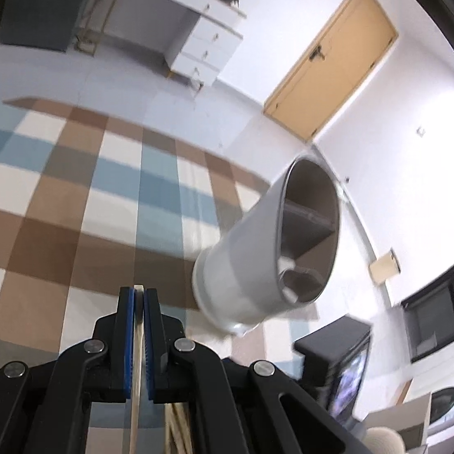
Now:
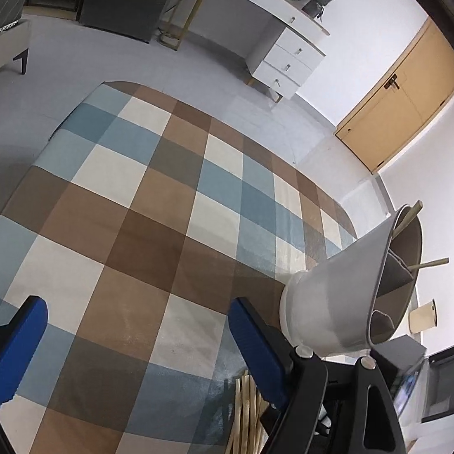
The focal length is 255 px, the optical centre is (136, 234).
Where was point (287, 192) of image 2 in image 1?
[194, 174]
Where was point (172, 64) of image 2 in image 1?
[89, 69]
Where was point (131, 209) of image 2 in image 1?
[27, 216]
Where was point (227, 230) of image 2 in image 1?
[125, 219]
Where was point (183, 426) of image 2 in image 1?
[109, 413]
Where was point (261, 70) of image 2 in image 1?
[179, 62]
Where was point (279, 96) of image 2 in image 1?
[199, 85]
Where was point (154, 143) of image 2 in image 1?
[48, 150]
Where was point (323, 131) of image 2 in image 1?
[251, 111]
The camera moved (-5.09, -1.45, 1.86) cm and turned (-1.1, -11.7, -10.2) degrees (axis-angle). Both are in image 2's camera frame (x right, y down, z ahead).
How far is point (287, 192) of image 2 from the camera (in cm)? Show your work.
Same point in image 1: (194, 174)
Lens distortion: too large to triangulate
Depth by eye ≈ 34.9 cm
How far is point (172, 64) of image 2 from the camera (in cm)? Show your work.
Same point in image 1: (89, 69)
Lens distortion: too large to triangulate
Depth by eye ≈ 118.2 cm
